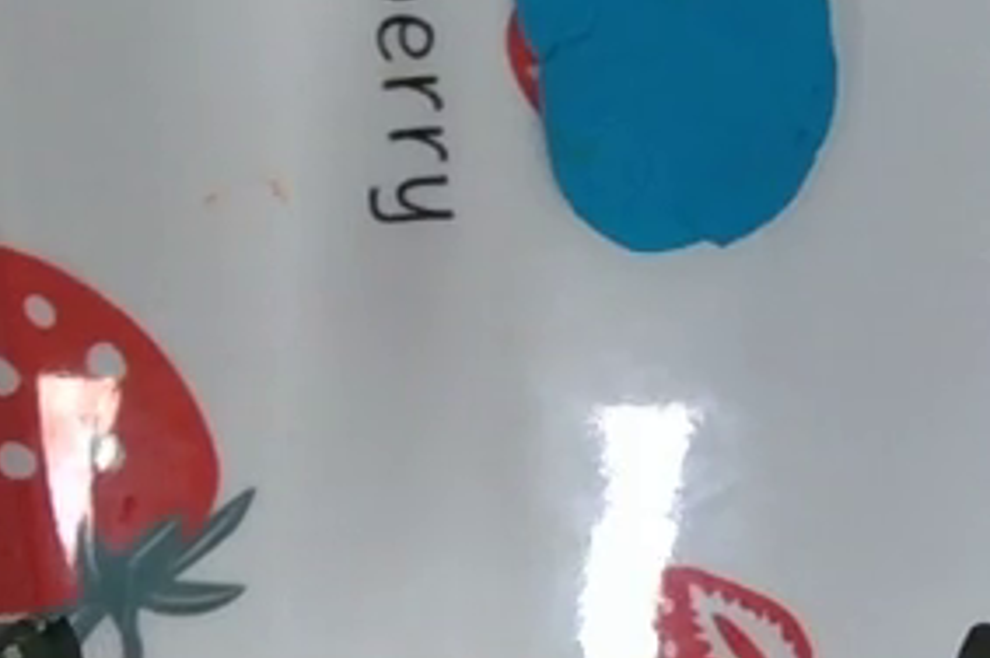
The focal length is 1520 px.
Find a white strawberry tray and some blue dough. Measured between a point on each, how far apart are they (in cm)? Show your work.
White strawberry tray: at (529, 519), depth ≈ 30.6 cm
Blue dough: at (673, 8), depth ≈ 29.5 cm
Offset in the image plane ≈ 10.4 cm
Depth offset = 30.6 − 29.5 = 1.1 cm
Straight-line distance = √(offset in the image plane² + depth offset²) = √(10.4² + 1.1²) = 10.5 cm
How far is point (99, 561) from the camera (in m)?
0.30
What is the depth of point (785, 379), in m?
0.31
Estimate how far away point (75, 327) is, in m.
0.29
